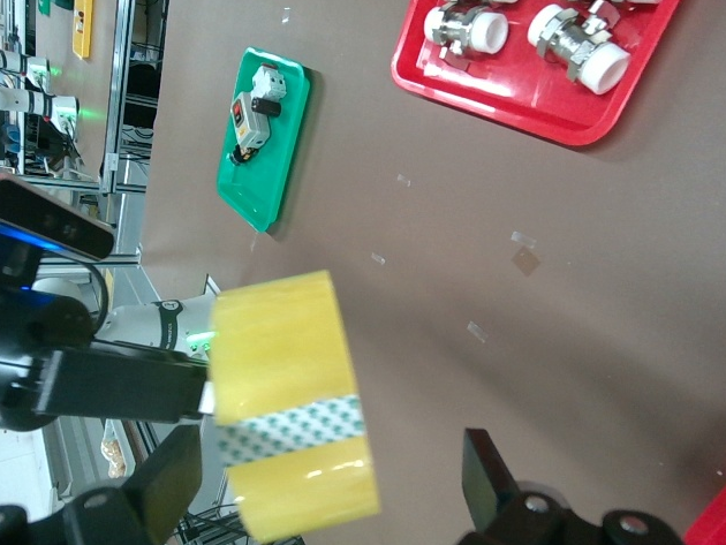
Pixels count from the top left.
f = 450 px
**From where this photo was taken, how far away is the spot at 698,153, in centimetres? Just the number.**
39.3

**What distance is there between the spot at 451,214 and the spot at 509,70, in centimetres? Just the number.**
18.6

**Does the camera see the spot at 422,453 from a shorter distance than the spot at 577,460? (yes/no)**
No

